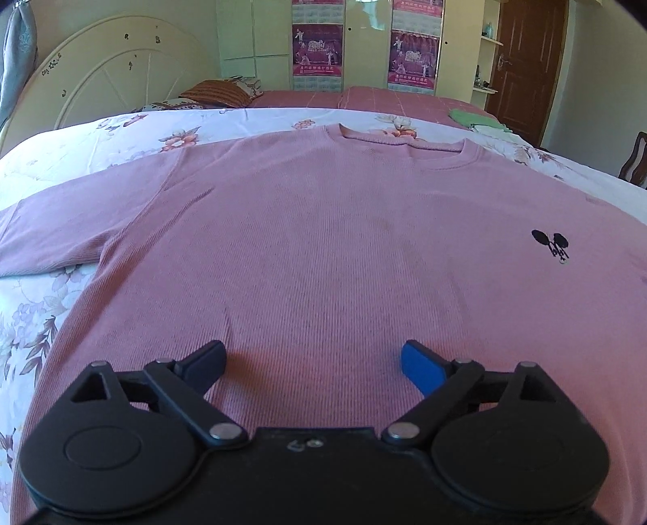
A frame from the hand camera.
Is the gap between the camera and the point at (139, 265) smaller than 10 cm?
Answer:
No.
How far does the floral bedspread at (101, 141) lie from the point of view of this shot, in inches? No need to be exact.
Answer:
Roughly 15 in.
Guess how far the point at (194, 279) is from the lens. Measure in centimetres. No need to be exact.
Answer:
Roughly 18 cm.
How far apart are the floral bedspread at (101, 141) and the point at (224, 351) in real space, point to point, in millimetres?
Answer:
Roughly 474 mm.
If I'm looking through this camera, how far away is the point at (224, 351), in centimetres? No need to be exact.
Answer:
Roughly 14 cm.
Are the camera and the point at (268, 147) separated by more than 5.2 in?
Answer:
Yes.
